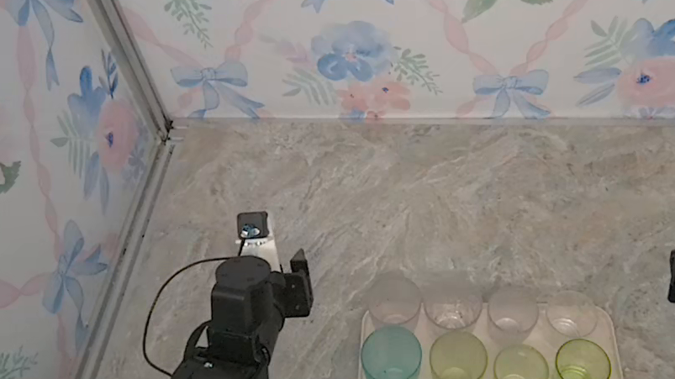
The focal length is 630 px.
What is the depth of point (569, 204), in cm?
112.8
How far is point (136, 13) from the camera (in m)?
1.10
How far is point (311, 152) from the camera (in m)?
1.20
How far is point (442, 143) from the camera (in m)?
1.23
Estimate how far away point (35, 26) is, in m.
0.89
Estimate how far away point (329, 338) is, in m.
0.95
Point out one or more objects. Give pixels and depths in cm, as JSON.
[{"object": "small green cup", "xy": [519, 374], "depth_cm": 90.5}, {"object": "green cup", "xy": [582, 365], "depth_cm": 90.6}]
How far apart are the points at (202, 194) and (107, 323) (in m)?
0.27
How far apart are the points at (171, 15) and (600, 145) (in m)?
0.82
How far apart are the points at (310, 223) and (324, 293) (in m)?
0.14
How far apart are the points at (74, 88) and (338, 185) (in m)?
0.46
